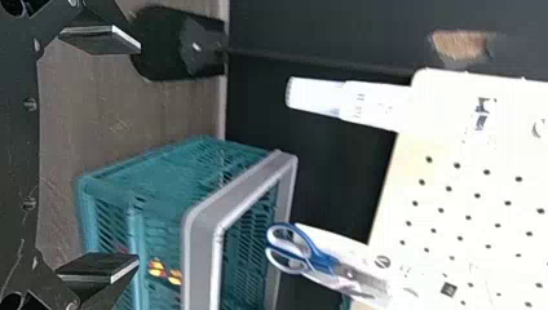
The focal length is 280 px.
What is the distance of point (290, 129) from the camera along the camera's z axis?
42.6 cm

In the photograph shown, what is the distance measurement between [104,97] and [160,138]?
93 millimetres

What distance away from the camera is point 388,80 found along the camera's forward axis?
0.350 metres

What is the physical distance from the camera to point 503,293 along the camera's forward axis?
0.331 meters

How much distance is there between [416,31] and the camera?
1.081ft

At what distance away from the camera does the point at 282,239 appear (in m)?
0.330

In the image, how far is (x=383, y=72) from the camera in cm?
34.8

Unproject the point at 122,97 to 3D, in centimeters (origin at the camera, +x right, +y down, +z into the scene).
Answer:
(-15.5, -5.8, 28.3)

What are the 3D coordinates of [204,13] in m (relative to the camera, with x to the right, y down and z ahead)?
(-0.093, -0.189, 0.372)

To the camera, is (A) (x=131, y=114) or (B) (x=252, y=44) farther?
(B) (x=252, y=44)

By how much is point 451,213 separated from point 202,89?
1.187 feet

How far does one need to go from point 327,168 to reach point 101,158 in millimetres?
288

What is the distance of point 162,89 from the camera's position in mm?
332

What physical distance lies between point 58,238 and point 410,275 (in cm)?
33.8

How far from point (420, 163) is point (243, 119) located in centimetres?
26.4

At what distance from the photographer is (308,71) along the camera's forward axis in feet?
1.285

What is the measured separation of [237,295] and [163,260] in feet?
0.922

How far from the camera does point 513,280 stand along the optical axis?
323mm

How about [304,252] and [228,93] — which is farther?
[228,93]

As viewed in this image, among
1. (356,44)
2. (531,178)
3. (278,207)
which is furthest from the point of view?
(278,207)

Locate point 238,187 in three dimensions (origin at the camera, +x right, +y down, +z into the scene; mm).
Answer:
(-34, 32, 262)

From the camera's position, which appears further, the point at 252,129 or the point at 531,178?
the point at 252,129

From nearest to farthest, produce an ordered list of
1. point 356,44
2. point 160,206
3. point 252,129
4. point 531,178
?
point 160,206 → point 531,178 → point 356,44 → point 252,129
